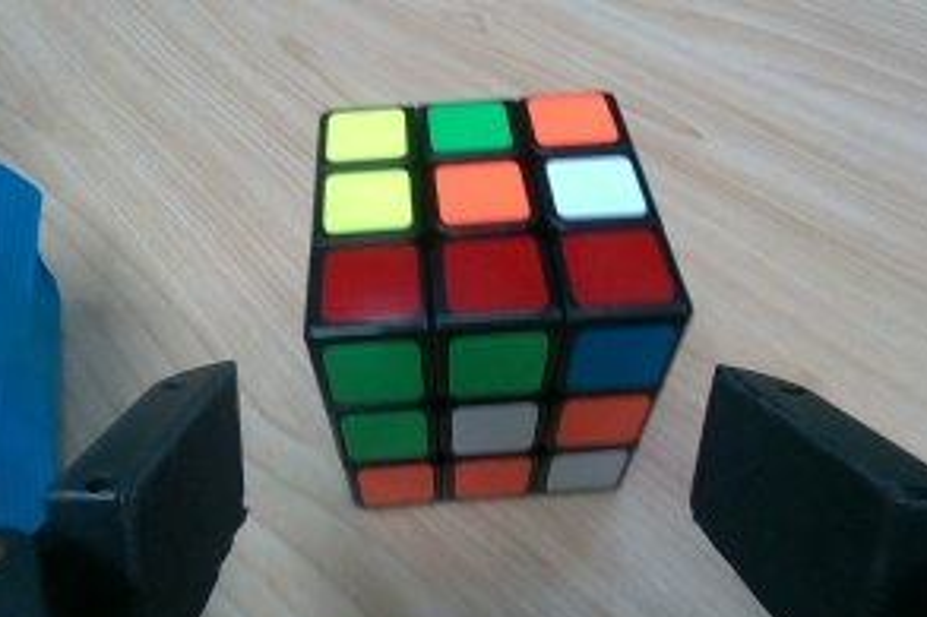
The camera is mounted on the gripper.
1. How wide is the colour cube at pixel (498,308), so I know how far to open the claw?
It's about 0.054 metres across.
